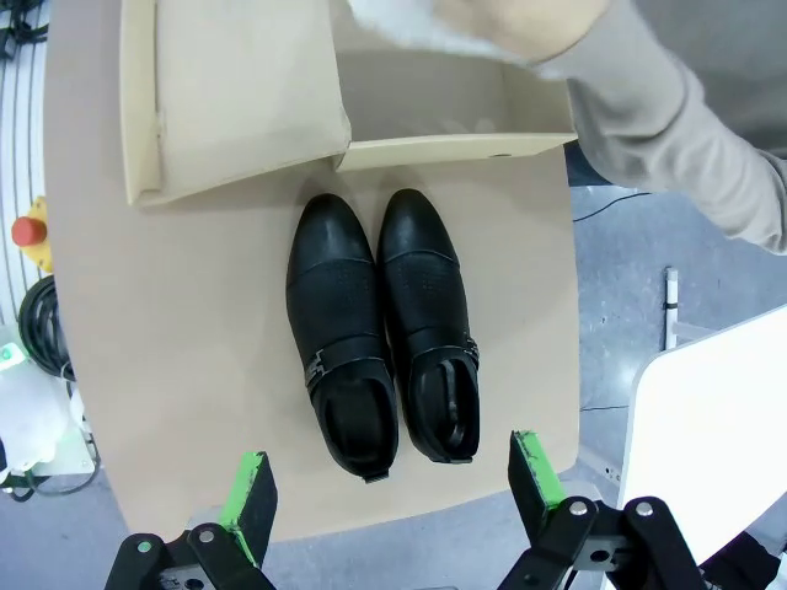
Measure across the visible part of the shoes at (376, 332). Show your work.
True size ≈ 16.2 cm
Opposite edges: (299, 349), (466, 313)
Apparent size = √((466 - 299)² + (349 - 313)²) = 171 px
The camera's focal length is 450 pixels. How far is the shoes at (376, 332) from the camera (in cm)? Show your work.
Distance from the camera = focal length × true size / apparent size = 450 × 16.2 / 171 = 42.6 cm
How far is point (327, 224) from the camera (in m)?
0.406
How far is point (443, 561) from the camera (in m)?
1.544
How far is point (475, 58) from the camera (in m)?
0.450
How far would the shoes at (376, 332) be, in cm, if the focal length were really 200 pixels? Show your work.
Distance from the camera = focal length × true size / apparent size = 200 × 16.2 / 171 = 18.9 cm
